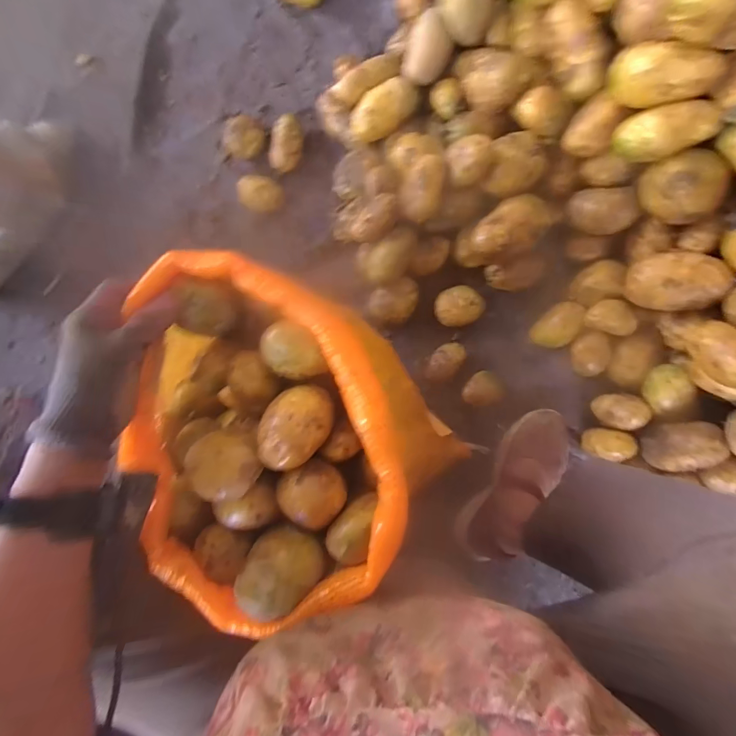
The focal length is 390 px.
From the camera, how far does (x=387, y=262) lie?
609 millimetres

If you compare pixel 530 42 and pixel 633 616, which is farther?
pixel 530 42

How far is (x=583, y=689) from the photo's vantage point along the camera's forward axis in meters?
0.219

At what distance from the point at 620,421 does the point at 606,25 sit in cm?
49.9

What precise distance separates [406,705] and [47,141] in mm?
1086

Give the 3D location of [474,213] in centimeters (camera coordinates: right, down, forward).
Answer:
(16.4, -23.8, 60.8)

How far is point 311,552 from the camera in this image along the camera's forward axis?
33.9 centimetres

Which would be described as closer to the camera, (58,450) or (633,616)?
(58,450)

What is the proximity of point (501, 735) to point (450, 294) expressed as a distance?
531 mm

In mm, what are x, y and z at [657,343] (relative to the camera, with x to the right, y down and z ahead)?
(422, -35, 577)

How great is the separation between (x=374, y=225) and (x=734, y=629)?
0.574 m

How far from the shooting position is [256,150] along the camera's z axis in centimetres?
73.2

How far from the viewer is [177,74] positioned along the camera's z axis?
0.807 m

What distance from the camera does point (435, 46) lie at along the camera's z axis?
57.0 centimetres

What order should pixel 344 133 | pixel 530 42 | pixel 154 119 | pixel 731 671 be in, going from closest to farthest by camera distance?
pixel 731 671 < pixel 530 42 < pixel 344 133 < pixel 154 119

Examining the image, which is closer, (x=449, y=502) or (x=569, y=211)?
(x=569, y=211)

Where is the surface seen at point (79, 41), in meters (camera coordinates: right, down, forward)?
(-0.674, -0.765, 0.924)

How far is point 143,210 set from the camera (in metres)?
0.870

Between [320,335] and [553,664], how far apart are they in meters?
0.259

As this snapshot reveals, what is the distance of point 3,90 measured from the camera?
77.4 cm

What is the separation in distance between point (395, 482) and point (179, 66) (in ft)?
3.137

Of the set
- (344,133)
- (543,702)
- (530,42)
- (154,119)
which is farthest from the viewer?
(154,119)

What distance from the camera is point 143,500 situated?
338mm
